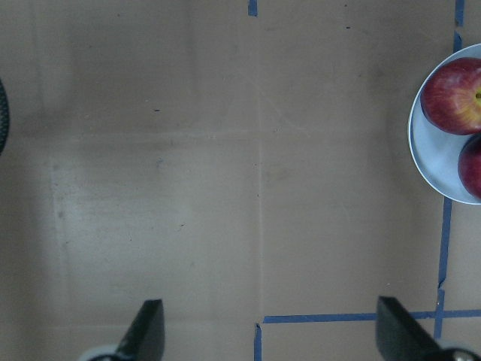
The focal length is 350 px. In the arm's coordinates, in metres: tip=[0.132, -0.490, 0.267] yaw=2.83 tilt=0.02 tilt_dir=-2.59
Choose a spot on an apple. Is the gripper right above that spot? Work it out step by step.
Apple: pixel (452, 92)
Spot straight below the gripper: (251, 209)
Gap right in the picture ≈ 0.196 m
Gap up in the picture ≈ 0.123 m
Picture right, in the arm's axes = (cos(yaw), sin(yaw)) = (cos(2.83), sin(2.83)) = (-0.952, 0.307)
Picture up, in the arm's axes = (-sin(yaw), cos(yaw)) = (-0.307, -0.952)
Move = gap right · picture right + gap up · picture up = 0.196 · (-0.952, 0.307) + 0.123 · (-0.307, -0.952) = (-0.224, -0.057) m
Target = tip + move = (0.132, -0.490) + (-0.224, -0.057) = (-0.092, -0.547) m
Length of the move = √((-0.224)² + (-0.057)²) = 0.231 m
Lined up (within 0.02 m)? 0.231 ≥ 0.02, so no
